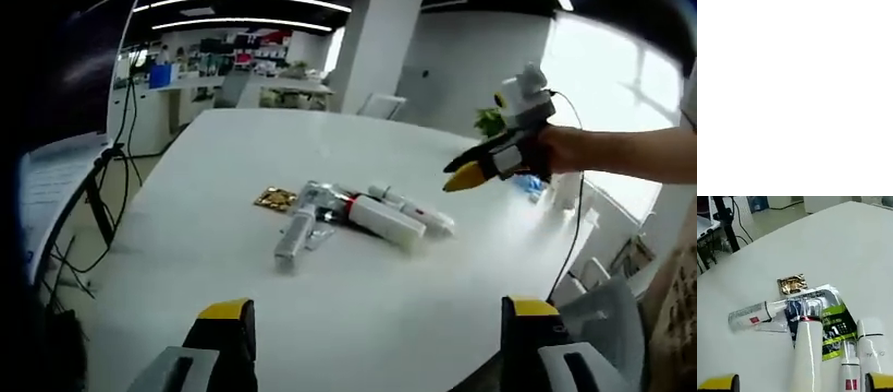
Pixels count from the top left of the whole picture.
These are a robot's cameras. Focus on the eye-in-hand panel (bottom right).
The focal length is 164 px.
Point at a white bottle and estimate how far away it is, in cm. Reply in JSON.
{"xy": [806, 359], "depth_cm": 21.1}
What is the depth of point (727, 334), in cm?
30.1
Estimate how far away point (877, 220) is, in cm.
61.4
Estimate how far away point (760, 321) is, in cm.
30.4
